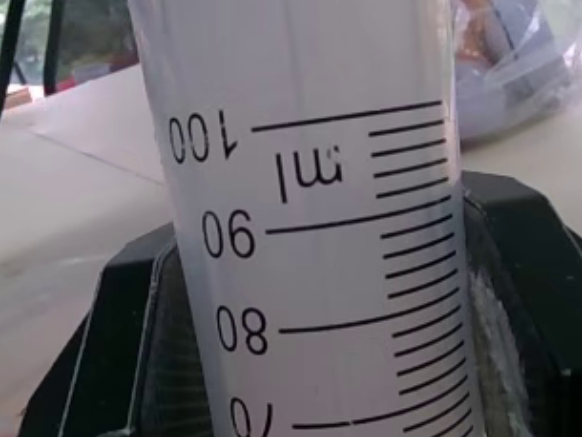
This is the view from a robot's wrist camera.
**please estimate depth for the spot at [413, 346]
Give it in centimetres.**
7.9 centimetres

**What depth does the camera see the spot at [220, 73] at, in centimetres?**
7.4 centimetres

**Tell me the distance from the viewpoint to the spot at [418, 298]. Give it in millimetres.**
79 millimetres

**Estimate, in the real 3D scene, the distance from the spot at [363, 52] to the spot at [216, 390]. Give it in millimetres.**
39 millimetres

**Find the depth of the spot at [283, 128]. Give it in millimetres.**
73 millimetres

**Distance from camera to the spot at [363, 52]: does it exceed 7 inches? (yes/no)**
no

